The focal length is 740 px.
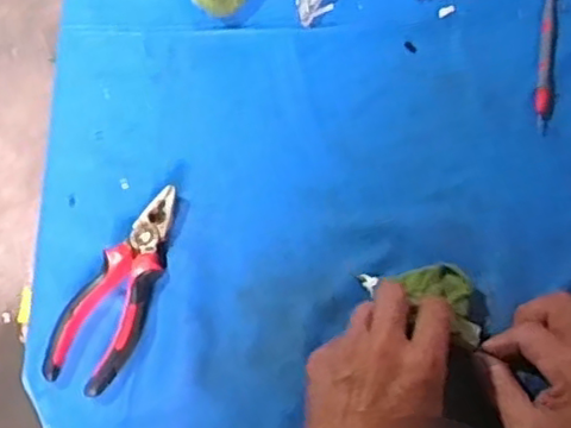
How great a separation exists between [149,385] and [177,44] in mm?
299

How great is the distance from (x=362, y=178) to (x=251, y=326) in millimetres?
142

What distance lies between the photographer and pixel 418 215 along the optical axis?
56.1 cm

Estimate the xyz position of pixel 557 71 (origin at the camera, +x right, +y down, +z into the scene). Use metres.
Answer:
(0.228, -0.119, 0.599)

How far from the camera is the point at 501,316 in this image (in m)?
0.535

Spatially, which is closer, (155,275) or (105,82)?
(155,275)

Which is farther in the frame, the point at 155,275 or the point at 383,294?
the point at 155,275

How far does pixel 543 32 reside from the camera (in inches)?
24.38

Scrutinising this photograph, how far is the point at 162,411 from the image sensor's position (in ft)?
1.755

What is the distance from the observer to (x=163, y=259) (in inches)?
22.44

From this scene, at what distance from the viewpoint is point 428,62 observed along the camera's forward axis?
0.630 metres

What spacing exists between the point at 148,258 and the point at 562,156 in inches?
13.07

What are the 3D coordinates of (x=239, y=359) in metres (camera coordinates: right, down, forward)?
(-0.031, 0.102, 0.541)

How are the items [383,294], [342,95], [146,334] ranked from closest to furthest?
1. [383,294]
2. [146,334]
3. [342,95]

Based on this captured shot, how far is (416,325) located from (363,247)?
0.326 feet

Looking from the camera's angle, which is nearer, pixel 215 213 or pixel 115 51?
pixel 215 213

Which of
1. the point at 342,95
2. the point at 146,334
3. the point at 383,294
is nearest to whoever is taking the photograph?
the point at 383,294

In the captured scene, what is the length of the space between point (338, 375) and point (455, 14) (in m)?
0.359

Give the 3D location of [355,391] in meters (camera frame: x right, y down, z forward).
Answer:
(0.041, 0.102, 0.438)

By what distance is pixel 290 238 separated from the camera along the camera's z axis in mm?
570

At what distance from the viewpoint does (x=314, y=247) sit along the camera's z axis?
56.0 centimetres

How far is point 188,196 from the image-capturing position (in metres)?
0.599

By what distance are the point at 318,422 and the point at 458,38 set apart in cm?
36.1
